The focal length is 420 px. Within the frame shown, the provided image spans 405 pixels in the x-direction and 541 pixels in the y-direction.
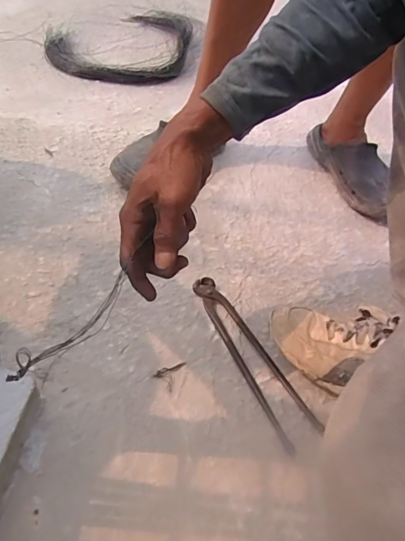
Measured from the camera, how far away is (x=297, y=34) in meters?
0.363

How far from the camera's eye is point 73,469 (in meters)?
0.443

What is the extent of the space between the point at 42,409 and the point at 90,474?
9.0 cm

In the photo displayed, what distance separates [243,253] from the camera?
27.24 inches

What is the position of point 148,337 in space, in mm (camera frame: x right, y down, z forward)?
(-73, 87, 559)

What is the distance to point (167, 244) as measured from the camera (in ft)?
1.248

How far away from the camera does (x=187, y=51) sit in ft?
3.546

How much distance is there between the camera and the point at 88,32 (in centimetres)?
116.3

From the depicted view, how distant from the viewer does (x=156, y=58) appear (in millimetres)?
1059

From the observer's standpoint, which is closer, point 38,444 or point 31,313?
point 38,444

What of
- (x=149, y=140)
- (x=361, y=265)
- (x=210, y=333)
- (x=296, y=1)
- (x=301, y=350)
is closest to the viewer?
(x=296, y=1)

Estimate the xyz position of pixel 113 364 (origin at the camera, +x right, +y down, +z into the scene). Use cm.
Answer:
(-11.3, 11.7, 53.0)

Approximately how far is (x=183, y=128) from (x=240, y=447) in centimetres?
34.8

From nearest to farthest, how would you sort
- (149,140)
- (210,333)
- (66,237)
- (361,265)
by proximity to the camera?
(210,333), (66,237), (361,265), (149,140)

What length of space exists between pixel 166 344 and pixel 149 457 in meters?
0.139

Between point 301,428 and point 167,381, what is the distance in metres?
0.164

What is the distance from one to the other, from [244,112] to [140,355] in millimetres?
319

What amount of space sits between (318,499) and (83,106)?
845 millimetres

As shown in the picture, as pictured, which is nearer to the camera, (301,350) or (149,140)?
(301,350)

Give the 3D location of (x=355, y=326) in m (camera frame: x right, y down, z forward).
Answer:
(0.183, 0.066, 0.533)

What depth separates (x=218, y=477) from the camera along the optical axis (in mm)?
463

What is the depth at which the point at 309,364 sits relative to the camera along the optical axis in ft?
1.691

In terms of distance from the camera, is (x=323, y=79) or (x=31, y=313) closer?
(x=323, y=79)
